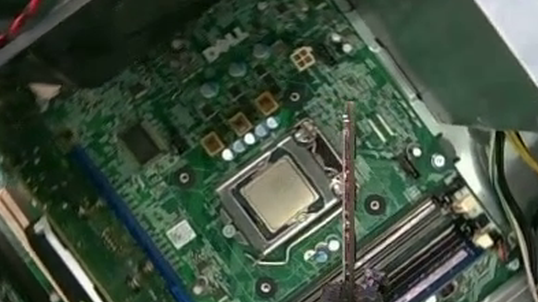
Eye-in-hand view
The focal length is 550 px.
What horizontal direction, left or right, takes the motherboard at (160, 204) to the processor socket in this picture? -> Right.
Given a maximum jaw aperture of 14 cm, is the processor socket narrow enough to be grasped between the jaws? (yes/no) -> Yes.
